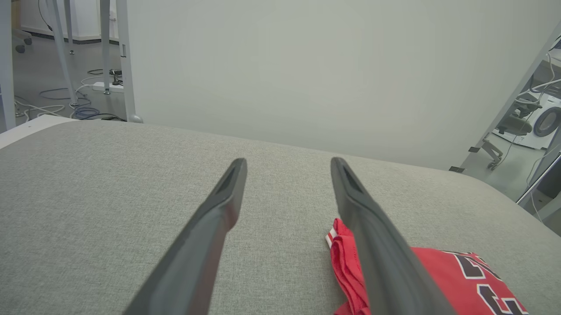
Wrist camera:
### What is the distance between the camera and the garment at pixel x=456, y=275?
22.1 cm

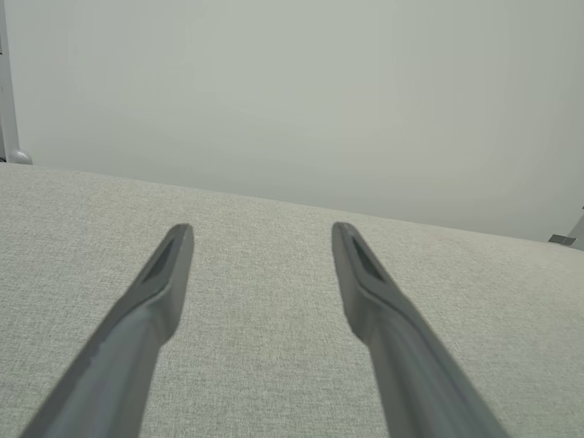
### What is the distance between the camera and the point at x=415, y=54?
60.6 cm

